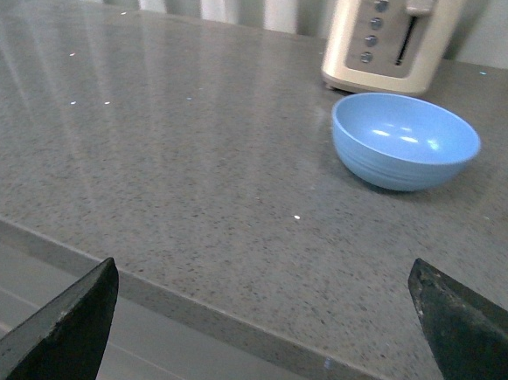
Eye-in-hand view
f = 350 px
In the photo, the blue bowl at (401, 143) is found to the right of the gripper.
Ignoring sideways offset, the blue bowl at (401, 143) is ahead of the fingertips along the gripper's pointing direction by two hundred ninety-six millimetres.
